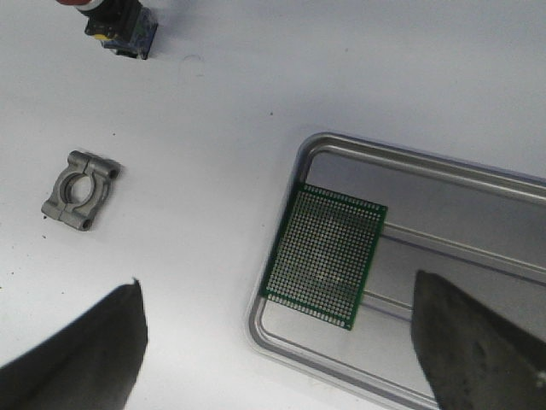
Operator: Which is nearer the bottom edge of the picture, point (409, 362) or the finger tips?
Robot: point (409, 362)
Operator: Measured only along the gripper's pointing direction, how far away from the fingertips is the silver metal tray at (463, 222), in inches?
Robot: 5.5in
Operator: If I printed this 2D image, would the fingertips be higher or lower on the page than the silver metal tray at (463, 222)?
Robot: lower
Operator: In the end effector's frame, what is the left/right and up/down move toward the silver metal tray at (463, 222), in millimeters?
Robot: 114mm to the right, then 35mm down
